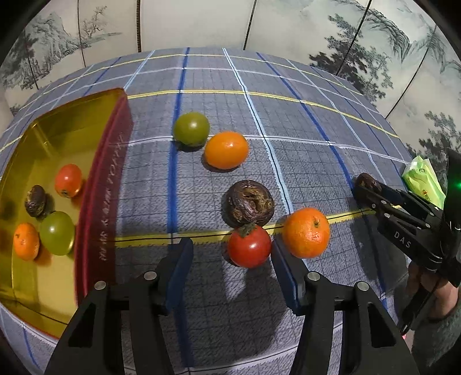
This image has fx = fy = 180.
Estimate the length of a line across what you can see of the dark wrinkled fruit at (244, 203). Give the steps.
Real size: about 4.4 cm
Opposite edges: (220, 207), (273, 200)
Size in pixels = sqrt((273 - 220)^2 + (207 - 200)^2) = 53 px
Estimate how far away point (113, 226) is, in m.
0.119
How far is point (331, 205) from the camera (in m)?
0.167
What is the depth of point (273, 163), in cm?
18.1
